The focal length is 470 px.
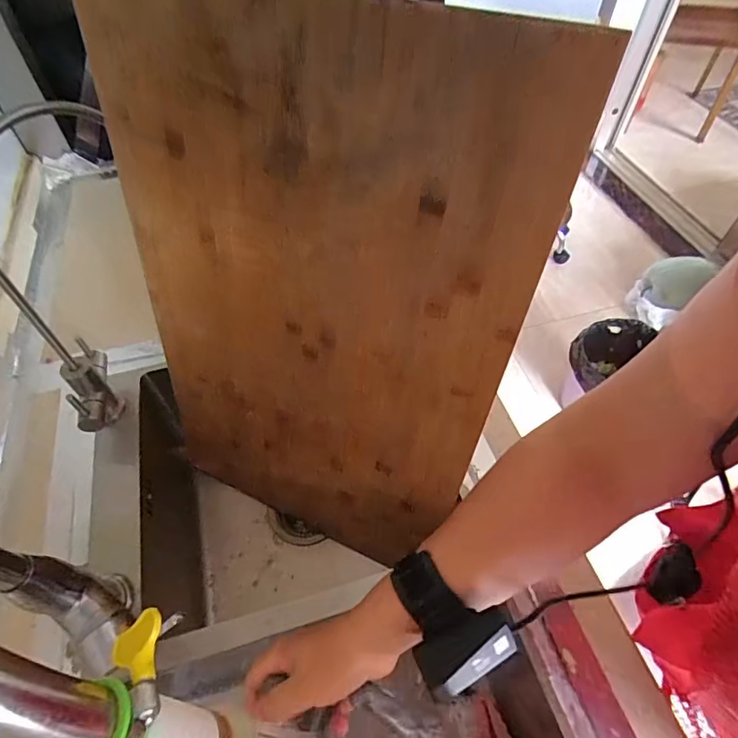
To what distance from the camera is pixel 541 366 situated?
158.3 centimetres

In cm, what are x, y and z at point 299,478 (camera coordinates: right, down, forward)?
(-8.8, 13.8, 59.4)

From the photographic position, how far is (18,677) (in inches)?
5.69

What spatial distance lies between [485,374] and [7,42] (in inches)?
34.95

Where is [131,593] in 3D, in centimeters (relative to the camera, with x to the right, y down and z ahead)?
(-23.2, 22.0, 45.5)

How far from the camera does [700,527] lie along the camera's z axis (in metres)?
0.41

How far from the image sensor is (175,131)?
374 mm

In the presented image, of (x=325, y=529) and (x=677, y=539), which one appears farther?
(x=325, y=529)

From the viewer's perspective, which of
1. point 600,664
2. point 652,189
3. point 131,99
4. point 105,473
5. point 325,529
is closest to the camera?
point 131,99

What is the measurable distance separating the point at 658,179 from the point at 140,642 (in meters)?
2.63

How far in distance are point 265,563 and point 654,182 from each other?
2.36 m

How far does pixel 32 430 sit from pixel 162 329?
21.7cm

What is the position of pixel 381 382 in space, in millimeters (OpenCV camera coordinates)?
(11, 13, 437)

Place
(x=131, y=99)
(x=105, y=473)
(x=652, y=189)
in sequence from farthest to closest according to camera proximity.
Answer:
(x=652, y=189) → (x=105, y=473) → (x=131, y=99)

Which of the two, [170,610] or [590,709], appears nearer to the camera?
[590,709]

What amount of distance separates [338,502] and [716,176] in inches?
101.96

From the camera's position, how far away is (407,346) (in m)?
0.40

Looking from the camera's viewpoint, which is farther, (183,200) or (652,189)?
(652,189)

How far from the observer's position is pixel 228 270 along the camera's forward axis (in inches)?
17.83

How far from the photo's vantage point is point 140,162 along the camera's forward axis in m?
0.41

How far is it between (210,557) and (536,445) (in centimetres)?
48.8

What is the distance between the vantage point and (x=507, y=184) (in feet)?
0.96

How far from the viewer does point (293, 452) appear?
56.7cm
